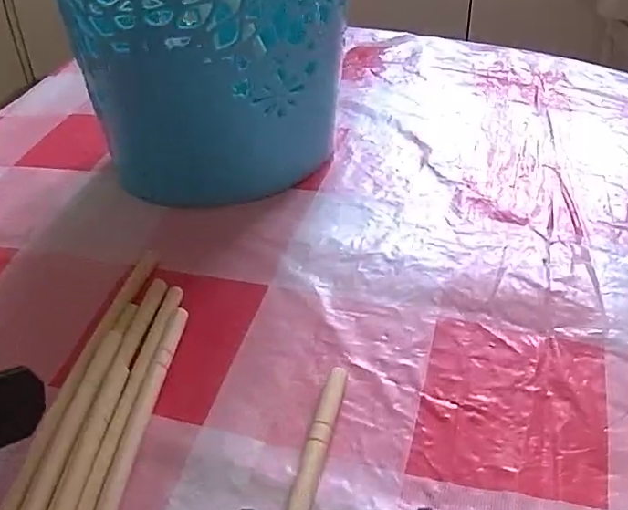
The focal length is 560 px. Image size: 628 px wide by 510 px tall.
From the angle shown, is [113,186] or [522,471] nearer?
[522,471]

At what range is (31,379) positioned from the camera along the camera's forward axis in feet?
0.419

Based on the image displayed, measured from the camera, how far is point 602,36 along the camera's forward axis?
838 millimetres

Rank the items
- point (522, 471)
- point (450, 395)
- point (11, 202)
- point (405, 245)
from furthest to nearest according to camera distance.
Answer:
point (11, 202)
point (405, 245)
point (450, 395)
point (522, 471)

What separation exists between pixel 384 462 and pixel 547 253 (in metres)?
0.106

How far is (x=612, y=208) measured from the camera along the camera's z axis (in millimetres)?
217

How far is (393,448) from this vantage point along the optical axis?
0.138 meters

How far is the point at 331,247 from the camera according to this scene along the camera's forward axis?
200 millimetres

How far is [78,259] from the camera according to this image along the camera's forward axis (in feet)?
0.673

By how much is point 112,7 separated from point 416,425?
16.0 cm

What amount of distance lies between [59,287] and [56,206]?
0.188 feet

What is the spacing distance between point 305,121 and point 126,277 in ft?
0.294

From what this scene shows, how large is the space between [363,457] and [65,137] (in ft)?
0.795

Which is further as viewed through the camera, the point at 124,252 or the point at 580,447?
the point at 124,252

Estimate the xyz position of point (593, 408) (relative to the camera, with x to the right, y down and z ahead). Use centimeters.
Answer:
(8.1, 4.1, 14.3)

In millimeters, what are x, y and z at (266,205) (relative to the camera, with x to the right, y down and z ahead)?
(-18, -20, 223)

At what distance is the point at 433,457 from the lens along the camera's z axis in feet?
0.444

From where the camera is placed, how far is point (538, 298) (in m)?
0.176

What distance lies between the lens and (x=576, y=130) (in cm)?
26.9

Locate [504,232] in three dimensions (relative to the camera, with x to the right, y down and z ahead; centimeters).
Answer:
(7.1, -1.1, 20.4)

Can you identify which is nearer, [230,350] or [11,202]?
[230,350]

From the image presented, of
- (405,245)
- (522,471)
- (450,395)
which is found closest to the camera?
(522,471)

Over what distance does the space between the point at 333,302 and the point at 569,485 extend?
0.091m
